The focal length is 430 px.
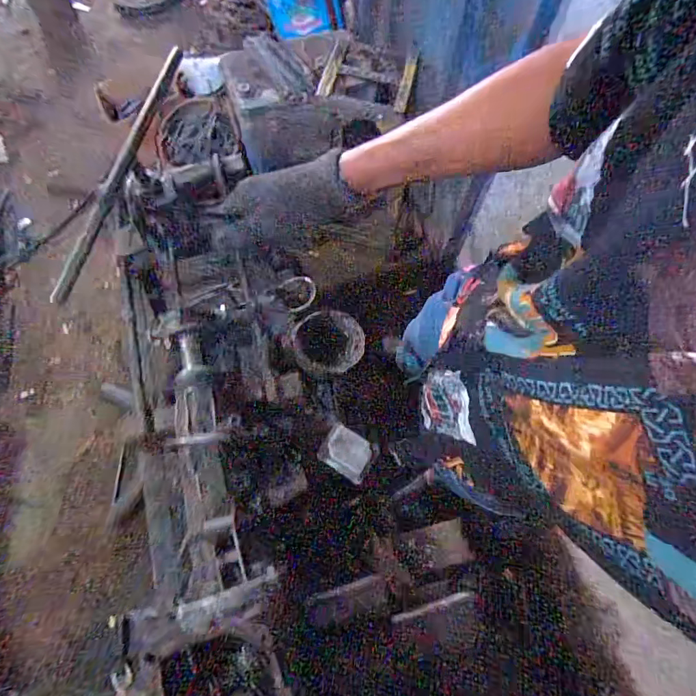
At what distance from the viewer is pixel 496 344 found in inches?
13.28

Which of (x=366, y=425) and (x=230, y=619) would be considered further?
(x=366, y=425)

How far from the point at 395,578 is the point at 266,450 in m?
0.26

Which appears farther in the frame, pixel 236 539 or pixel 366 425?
pixel 366 425

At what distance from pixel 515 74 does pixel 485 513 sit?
55.1 cm

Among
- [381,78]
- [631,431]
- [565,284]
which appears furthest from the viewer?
[381,78]

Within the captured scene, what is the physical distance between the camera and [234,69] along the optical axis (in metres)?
1.56

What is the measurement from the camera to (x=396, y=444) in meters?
0.71

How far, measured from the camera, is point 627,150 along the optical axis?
22.6 cm

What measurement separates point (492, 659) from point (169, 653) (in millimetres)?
375

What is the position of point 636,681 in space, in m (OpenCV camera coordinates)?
(0.307, 0.355, 0.457)

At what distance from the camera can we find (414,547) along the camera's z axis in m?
0.61

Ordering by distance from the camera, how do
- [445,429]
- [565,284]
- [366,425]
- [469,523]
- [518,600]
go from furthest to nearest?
[366,425] → [469,523] → [518,600] → [445,429] → [565,284]

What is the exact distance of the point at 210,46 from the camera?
2.11 metres

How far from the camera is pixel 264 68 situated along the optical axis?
157.6cm

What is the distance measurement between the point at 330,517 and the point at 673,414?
1.689 feet

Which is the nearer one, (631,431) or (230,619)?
(631,431)

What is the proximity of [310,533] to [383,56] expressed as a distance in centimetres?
127.0

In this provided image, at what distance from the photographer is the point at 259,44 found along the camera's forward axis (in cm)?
152.4

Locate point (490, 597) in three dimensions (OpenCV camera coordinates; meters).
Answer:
(0.190, 0.332, 0.570)

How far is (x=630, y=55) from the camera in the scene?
246mm

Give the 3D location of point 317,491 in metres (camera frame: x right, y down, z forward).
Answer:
(-0.047, 0.220, 0.658)

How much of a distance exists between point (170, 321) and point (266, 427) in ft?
0.75
